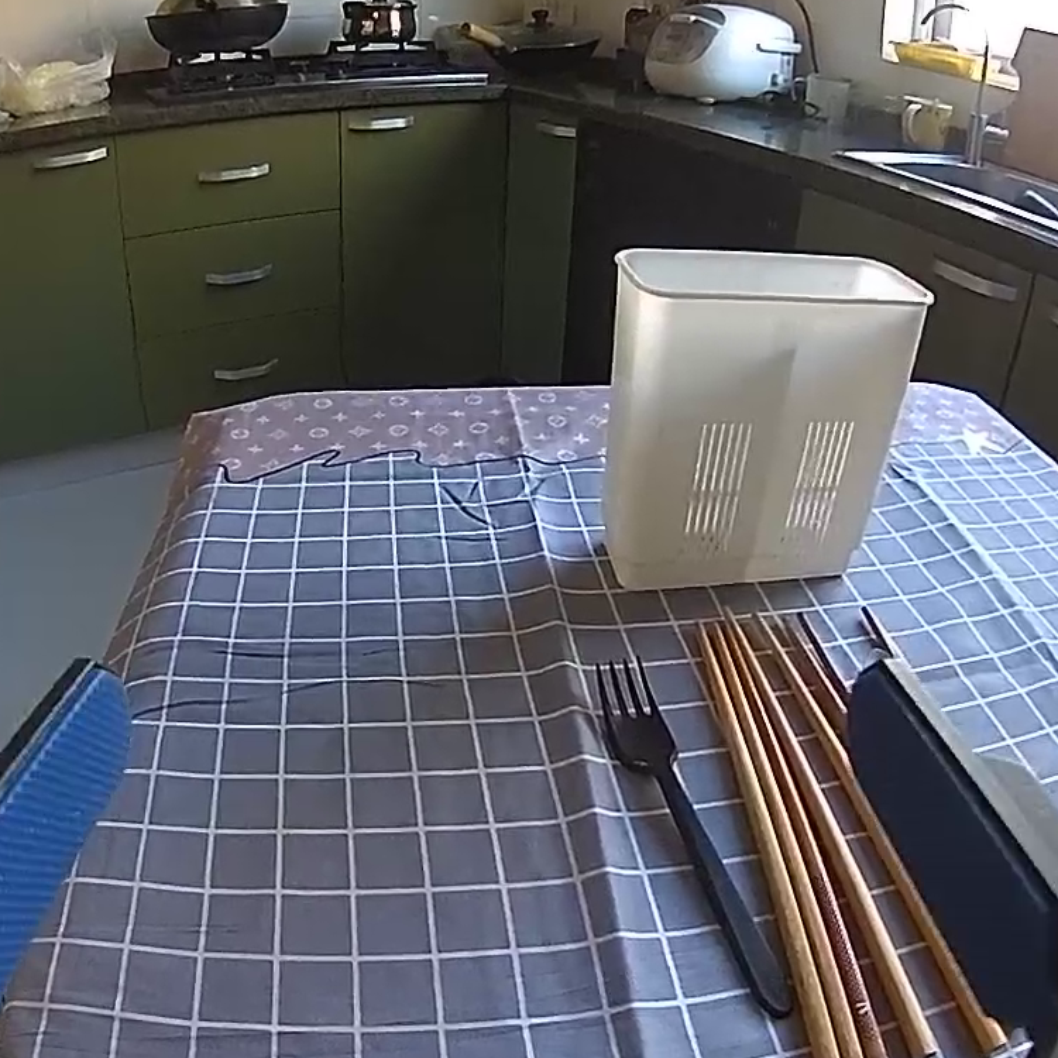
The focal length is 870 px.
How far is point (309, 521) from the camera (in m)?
0.474
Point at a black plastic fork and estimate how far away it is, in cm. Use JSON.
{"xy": [684, 818], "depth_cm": 29.6}
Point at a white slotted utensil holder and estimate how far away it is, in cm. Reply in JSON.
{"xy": [762, 421], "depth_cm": 37.9}
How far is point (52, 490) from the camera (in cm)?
177.1
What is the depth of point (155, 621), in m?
0.393
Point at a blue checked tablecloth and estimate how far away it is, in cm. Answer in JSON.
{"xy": [381, 861], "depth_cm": 28.2}
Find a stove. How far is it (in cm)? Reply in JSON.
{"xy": [282, 71], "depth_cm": 184.5}
